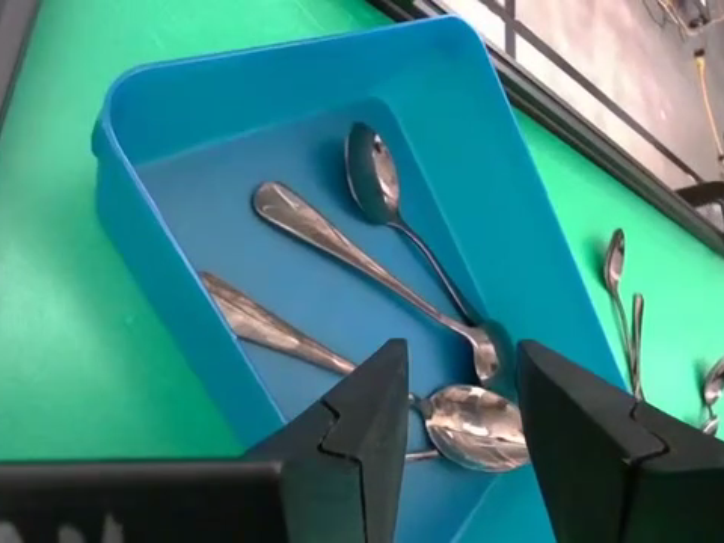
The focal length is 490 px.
Which way should I jog the tool to line it up with the all-metal spoon at column 281, row 205, left or right? Left.
After going 30 cm forward, am I still short of the all-metal spoon at column 281, row 205? No.
